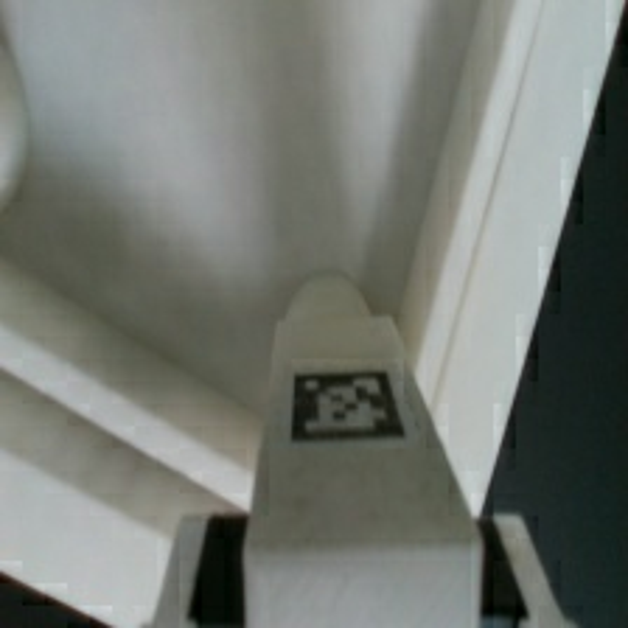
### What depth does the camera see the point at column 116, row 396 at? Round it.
0.12 m

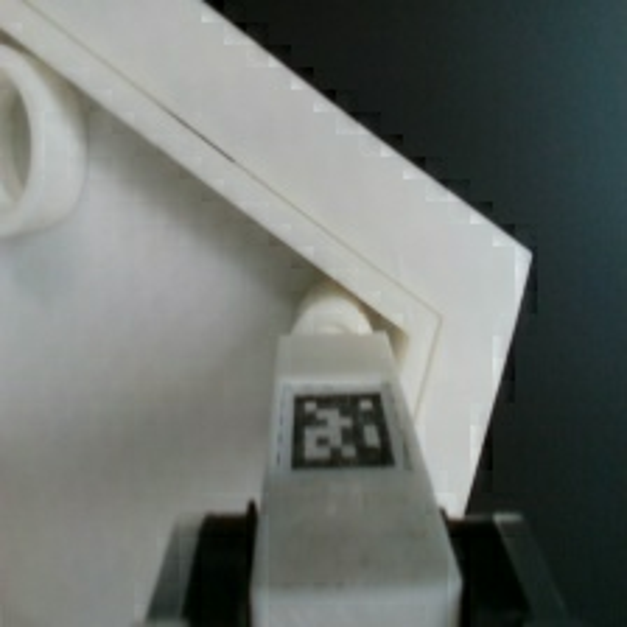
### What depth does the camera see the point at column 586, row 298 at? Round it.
0.16 m

